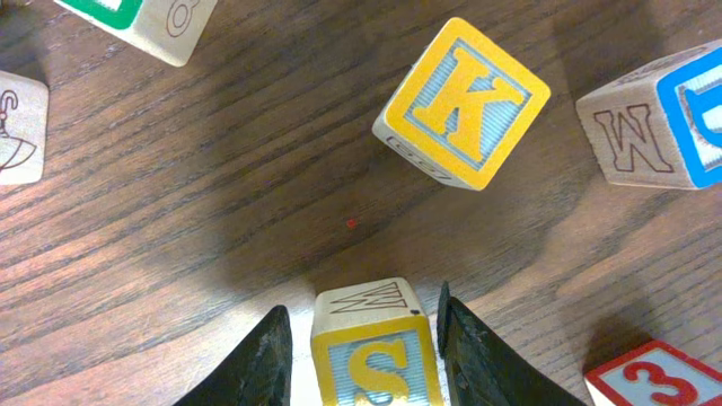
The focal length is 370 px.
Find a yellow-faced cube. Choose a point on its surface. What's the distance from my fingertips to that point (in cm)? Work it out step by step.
Where the fingertips would meet: pixel (356, 335), depth ≈ 9.5 cm
Yellow-faced cube: pixel (372, 345), depth ≈ 8.3 cm
Ahead = object depth − fingertip depth = 8.3 − 9.5 = -1.2 cm
Right of the fingertips ≈ 0.4 cm
Down from the fingertips ≈ -0.2 cm
Total distance = √(ahead² + right² + down²) = √((-1.2)² + 0.4² + (-0.2)²) = 1.3 cm
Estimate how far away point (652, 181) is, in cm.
10.1
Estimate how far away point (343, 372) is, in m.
0.082
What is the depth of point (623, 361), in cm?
12.2
